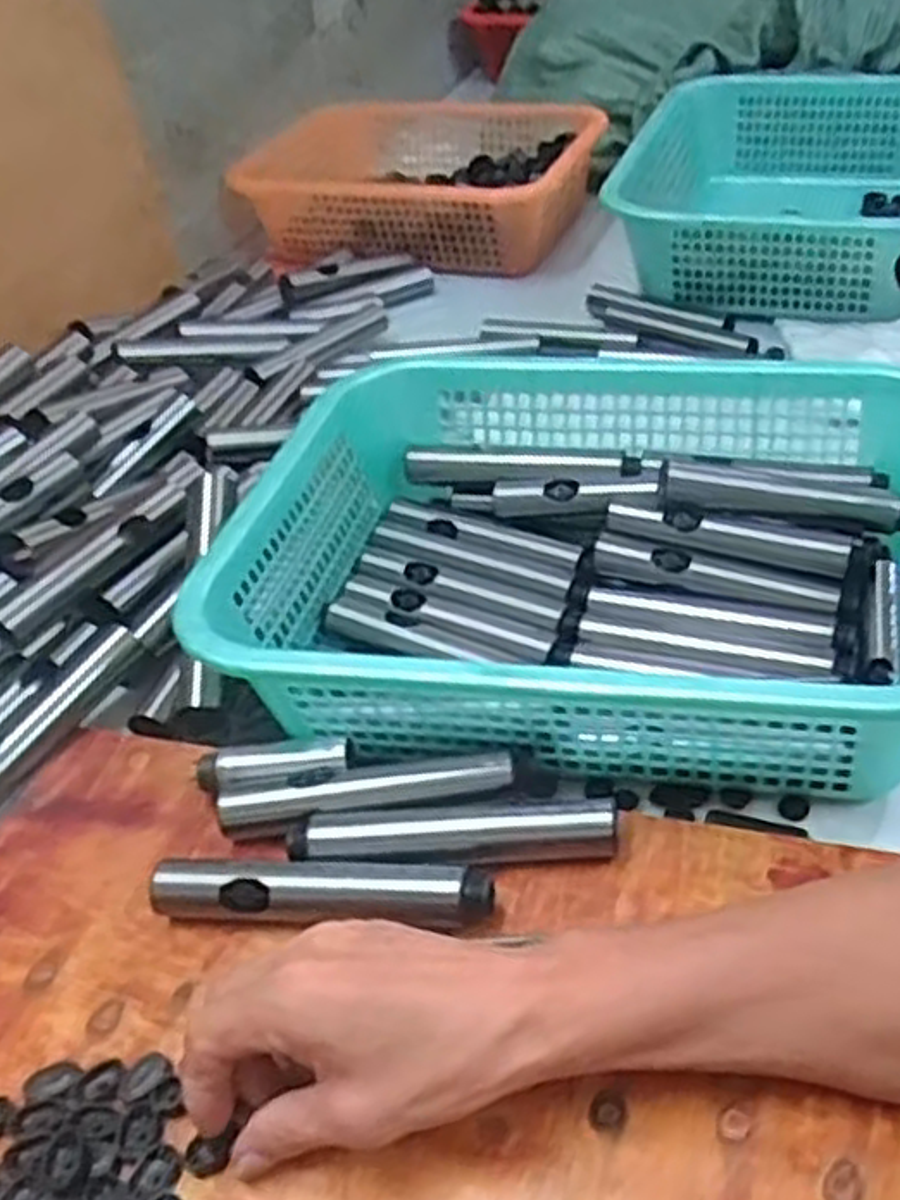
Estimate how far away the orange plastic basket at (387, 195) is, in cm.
114.1
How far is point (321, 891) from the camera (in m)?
0.480
